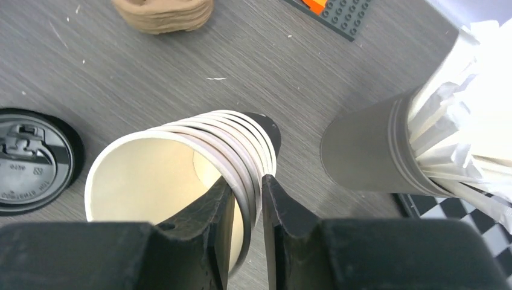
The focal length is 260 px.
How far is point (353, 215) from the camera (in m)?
0.356
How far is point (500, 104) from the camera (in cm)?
16.2
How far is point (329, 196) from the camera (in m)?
0.353
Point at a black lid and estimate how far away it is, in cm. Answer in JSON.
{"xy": [41, 145], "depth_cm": 24.6}
